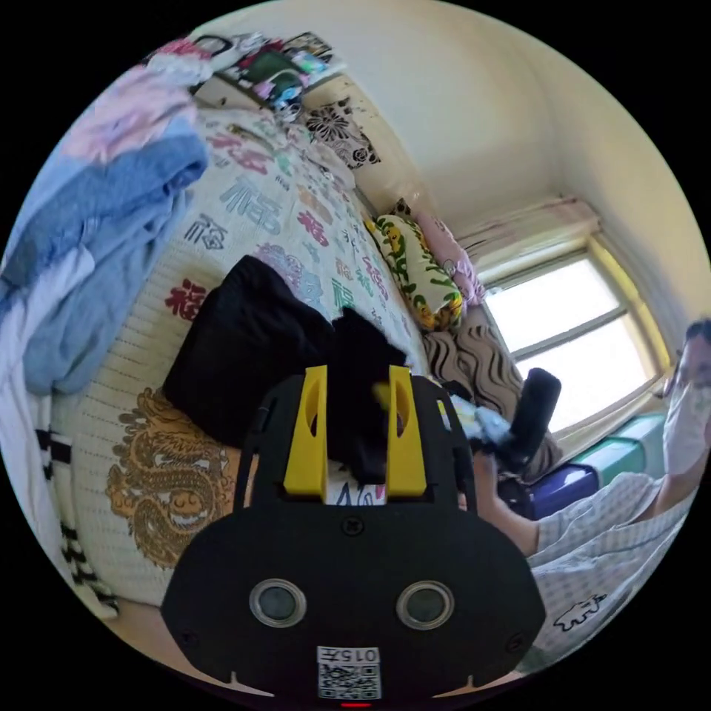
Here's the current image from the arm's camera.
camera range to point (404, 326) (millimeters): 948
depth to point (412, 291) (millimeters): 1180
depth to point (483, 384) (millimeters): 1053
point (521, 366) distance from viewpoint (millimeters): 1346
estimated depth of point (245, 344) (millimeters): 171
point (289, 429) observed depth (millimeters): 80
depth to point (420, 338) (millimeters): 1231
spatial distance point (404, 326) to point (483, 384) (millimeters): 585
